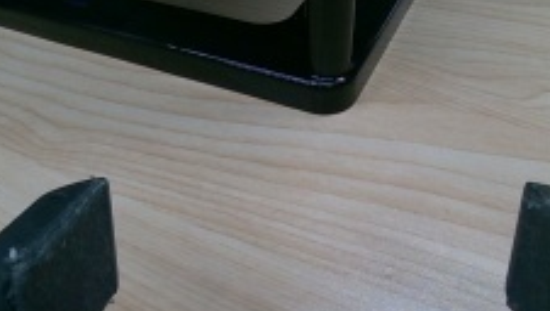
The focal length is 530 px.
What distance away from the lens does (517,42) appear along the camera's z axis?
0.743 feet

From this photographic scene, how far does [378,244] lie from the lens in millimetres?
157

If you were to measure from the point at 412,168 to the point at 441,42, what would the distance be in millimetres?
76

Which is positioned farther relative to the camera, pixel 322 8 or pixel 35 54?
pixel 35 54

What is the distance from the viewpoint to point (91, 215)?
8.9 cm

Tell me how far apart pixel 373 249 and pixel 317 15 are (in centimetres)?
7.9

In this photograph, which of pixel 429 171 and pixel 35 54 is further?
pixel 35 54

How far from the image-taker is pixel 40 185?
0.586 feet

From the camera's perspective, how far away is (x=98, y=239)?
0.091 meters

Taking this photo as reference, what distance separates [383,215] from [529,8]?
0.142 meters

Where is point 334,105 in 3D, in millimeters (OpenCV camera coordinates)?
(22, -18, 196)

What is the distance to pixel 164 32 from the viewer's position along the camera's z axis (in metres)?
0.219

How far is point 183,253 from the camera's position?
157 mm

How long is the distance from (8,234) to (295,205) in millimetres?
105

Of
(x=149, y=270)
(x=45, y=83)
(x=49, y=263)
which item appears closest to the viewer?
(x=49, y=263)

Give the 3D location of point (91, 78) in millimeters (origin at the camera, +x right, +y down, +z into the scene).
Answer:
(-76, -31, 220)

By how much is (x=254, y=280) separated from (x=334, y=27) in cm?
8.8

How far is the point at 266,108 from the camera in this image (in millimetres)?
202

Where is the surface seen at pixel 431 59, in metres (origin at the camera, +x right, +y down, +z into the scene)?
(0.064, -0.039, 0.221)

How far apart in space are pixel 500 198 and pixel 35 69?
19.0 centimetres

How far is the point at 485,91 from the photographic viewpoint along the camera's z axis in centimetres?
20.5

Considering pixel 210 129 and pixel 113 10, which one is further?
pixel 113 10

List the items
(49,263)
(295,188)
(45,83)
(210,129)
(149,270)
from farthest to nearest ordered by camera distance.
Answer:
(45,83), (210,129), (295,188), (149,270), (49,263)
